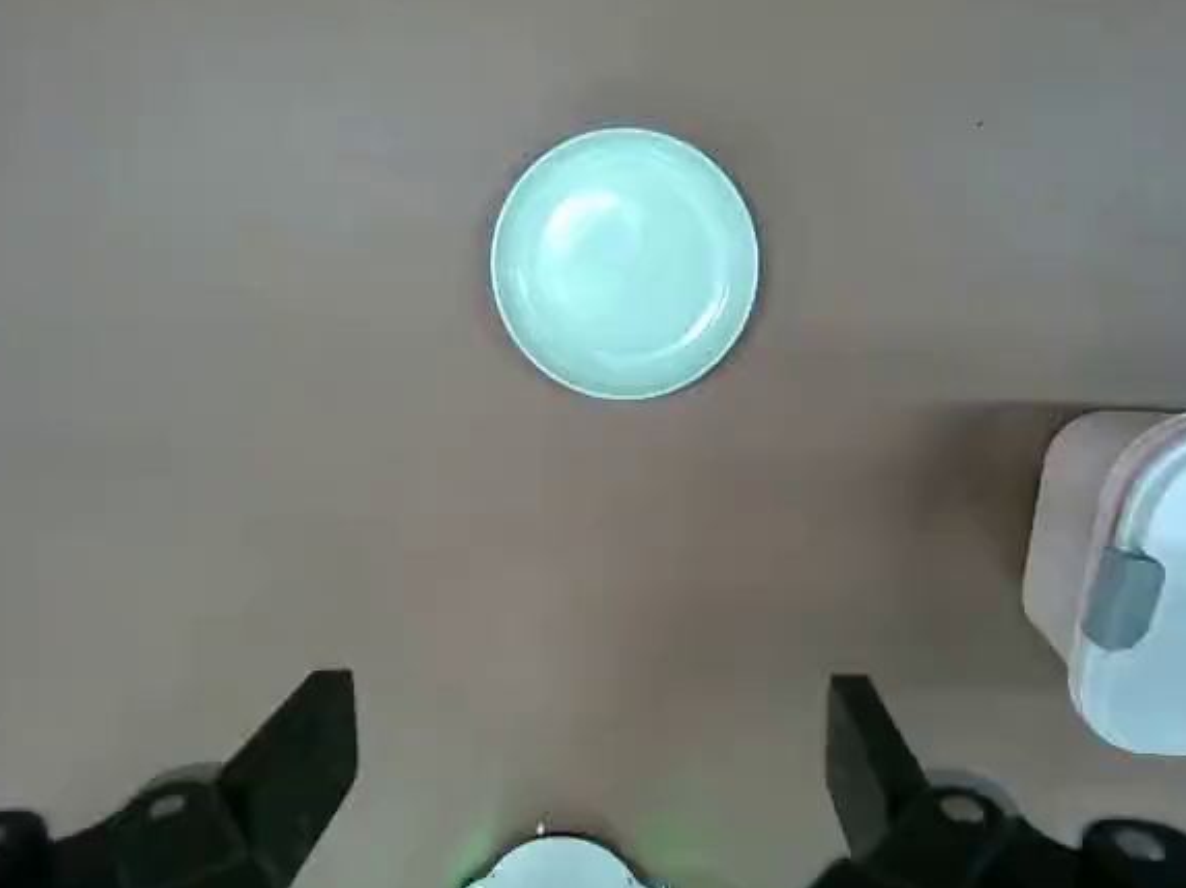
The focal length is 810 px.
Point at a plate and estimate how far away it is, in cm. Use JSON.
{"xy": [624, 237], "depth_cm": 60.9}
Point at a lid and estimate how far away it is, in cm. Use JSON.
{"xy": [1184, 661], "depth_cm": 52.8}
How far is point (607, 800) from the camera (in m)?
0.73
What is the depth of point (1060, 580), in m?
0.59
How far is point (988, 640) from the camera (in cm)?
69.0
